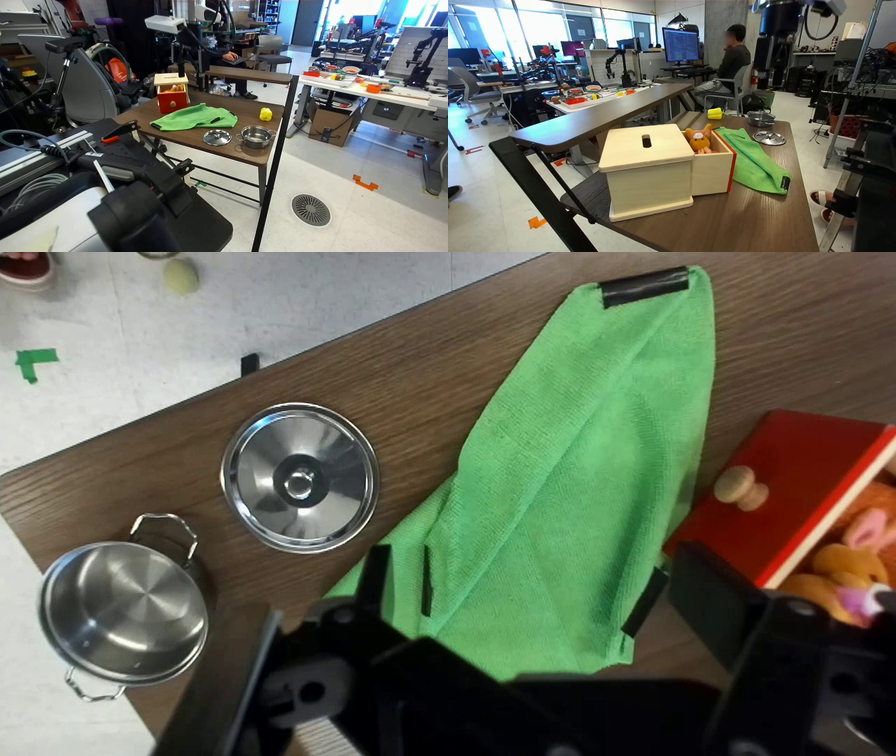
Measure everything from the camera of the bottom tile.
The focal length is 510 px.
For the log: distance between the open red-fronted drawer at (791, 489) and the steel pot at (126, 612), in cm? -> 40.8
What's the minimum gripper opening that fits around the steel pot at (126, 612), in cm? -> 10.0
